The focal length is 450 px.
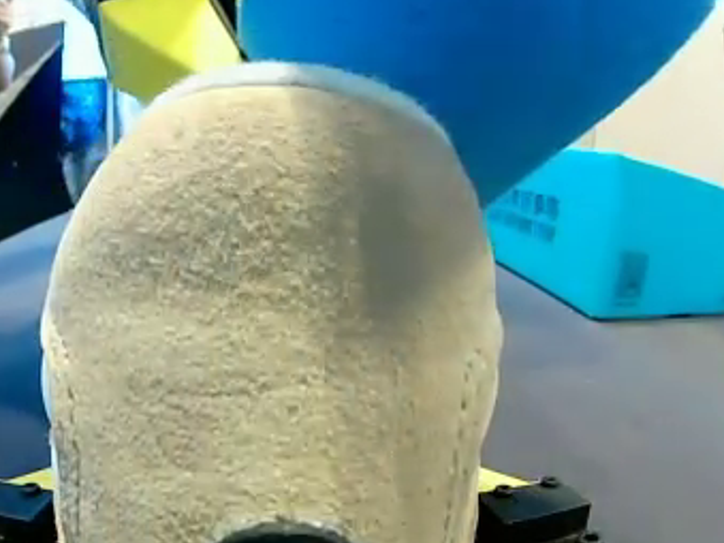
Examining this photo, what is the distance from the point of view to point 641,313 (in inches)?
14.61

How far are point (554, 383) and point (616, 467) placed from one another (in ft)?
0.26

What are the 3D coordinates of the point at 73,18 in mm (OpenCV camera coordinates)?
(-1095, -1063, 1331)

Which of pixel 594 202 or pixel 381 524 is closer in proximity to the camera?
pixel 381 524

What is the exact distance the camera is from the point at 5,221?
141.2 centimetres

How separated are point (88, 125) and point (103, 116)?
8.5cm

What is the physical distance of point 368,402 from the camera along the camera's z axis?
0.177 feet

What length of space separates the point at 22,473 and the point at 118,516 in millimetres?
126

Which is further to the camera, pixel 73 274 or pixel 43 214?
pixel 43 214

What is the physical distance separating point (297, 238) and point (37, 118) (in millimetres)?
2085

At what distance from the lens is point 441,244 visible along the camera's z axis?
0.06 meters

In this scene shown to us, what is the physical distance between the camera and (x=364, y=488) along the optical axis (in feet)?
0.17

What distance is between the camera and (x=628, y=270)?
0.35 metres

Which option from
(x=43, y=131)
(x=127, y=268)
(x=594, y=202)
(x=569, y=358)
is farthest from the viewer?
(x=43, y=131)

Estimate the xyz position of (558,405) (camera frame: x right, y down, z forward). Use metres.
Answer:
(0.110, 0.069, 0.221)

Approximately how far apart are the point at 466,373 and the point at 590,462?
15.8 centimetres

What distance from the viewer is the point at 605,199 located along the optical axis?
34.5cm

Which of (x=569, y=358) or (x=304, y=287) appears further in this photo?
(x=569, y=358)

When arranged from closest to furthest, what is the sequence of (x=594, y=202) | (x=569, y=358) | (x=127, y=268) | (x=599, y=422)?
1. (x=127, y=268)
2. (x=599, y=422)
3. (x=569, y=358)
4. (x=594, y=202)

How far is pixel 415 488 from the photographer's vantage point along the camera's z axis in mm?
56

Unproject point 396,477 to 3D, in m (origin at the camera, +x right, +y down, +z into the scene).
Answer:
(0.005, 0.027, 0.055)

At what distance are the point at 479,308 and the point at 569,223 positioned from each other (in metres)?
0.38

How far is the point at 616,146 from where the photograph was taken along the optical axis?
2.06 metres
